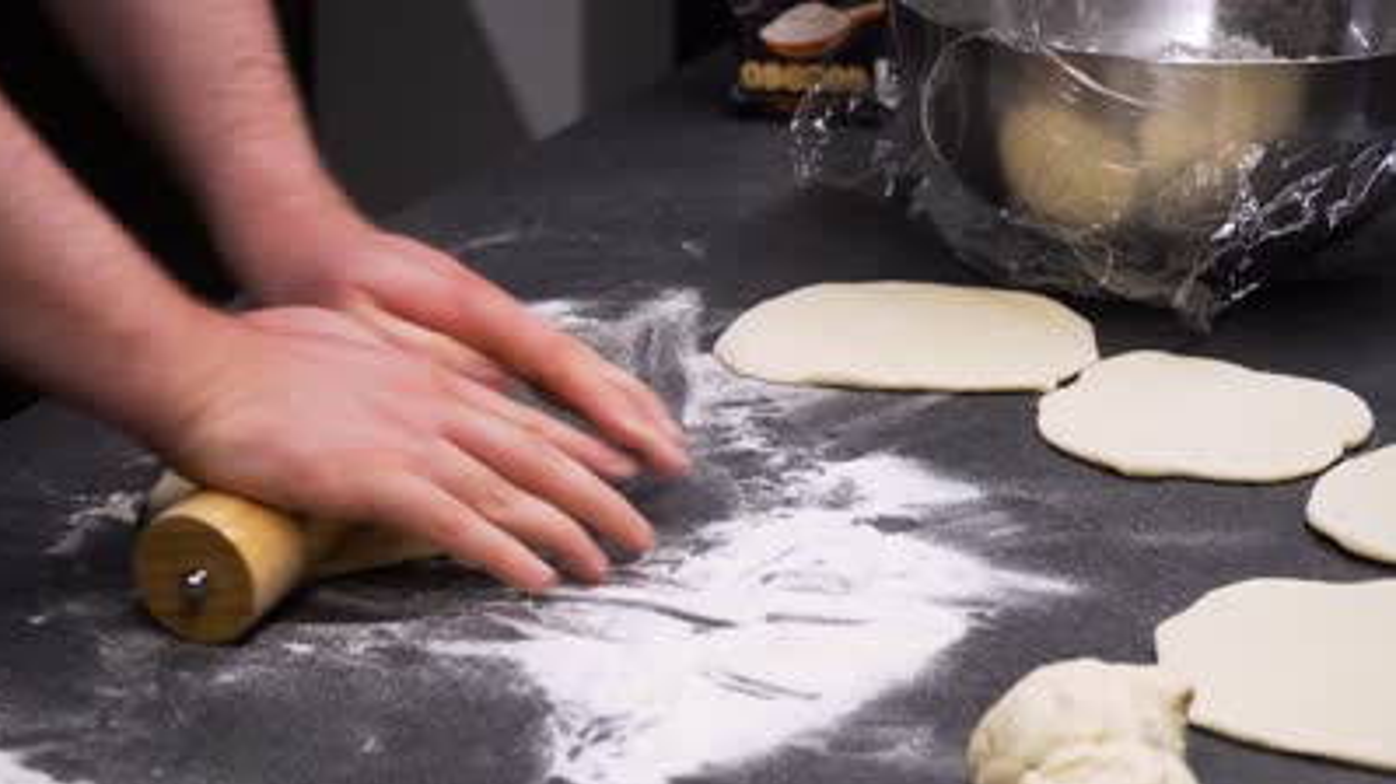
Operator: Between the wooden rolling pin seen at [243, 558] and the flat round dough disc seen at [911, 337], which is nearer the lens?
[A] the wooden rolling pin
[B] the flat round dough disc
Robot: [A]
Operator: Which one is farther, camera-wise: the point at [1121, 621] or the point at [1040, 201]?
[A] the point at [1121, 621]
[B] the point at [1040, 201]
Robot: [B]
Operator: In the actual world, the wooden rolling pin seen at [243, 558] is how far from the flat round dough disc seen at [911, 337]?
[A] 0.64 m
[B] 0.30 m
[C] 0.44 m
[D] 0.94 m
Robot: [C]
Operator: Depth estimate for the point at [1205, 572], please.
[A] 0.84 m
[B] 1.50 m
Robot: [B]
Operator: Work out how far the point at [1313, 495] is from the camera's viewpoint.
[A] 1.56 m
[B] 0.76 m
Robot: [A]
